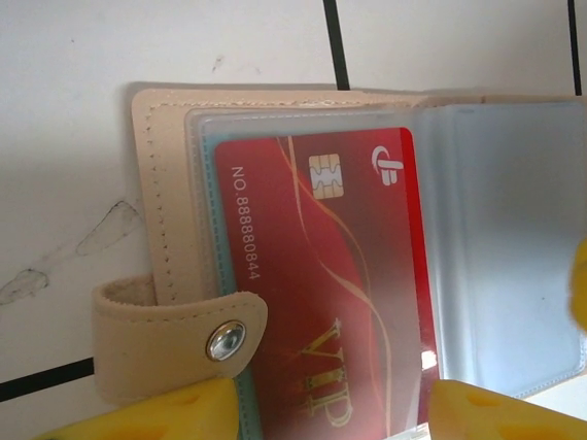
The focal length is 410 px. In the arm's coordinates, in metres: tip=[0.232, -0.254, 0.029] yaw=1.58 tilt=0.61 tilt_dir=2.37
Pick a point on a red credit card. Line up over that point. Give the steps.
Red credit card: at (323, 208)
Spot straight below the gripper: (312, 380)
Gap right in the picture ≈ 0.003 m
Gap up in the picture ≈ 0.044 m
Picture right, in the arm's axes = (cos(yaw), sin(yaw)) = (cos(1.58), sin(1.58)) = (-0.009, 1.000)
Picture up, in the arm's axes = (-sin(yaw), cos(yaw)) = (-1.000, -0.009)
Move = gap right * picture right + gap up * picture up = 0.003 * (-0.009, 1.000) + 0.044 * (-1.000, -0.009) = (-0.044, 0.003) m
Target = tip + move = (0.232, -0.254) + (-0.044, 0.003) = (0.188, -0.251) m
Distance to move = sqrt((-0.044)^2 + 0.003^2) = 0.044 m
Lined up to begin with (within 0.02 m)? 0.044 >= 0.02, so no
